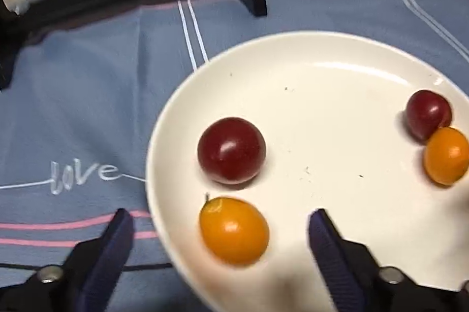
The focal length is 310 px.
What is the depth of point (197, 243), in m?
0.163
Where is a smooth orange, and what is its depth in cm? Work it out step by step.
Position in the image: (235, 232)
Opposite edges: (211, 251), (255, 207)
Apparent size = sqrt((255 - 211)**2 + (251 - 207)**2) = 62 px
True size ~ 3.2 cm
Depth = focal length * true size / apparent size = 310 * 3.2 / 62 = 16.0 cm
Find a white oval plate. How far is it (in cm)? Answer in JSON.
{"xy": [325, 97], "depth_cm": 24.9}
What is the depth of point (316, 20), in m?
0.344
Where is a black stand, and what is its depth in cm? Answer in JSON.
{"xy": [11, 30], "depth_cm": 34.0}
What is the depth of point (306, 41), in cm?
26.4
